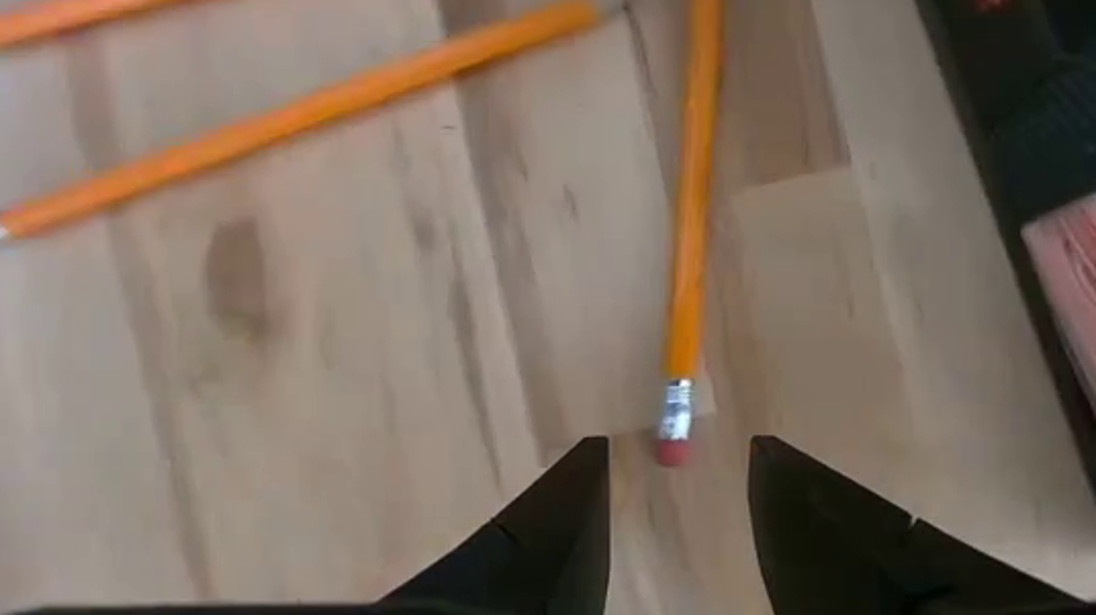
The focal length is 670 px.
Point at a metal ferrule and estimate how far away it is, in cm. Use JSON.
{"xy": [679, 397], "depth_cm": 15.4}
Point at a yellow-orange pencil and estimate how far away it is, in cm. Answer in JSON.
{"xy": [706, 37], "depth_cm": 15.3}
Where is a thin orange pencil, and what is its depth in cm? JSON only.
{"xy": [21, 21], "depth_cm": 16.6}
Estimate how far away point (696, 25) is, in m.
0.154
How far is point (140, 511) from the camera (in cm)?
16.4
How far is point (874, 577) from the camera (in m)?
0.064
